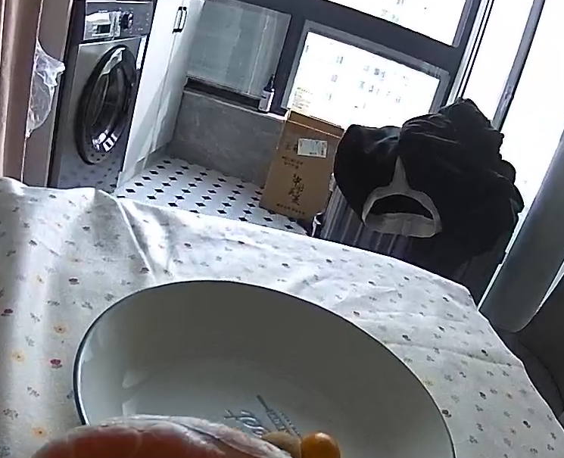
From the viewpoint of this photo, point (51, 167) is one hundred sixty-eight centimetres away.
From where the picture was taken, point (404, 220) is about one hundred twenty-seven centimetres away.
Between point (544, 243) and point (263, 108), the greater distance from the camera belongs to point (263, 108).
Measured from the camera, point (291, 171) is two hundred fifty-eight centimetres away.
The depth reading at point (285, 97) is two hundred ninety centimetres.
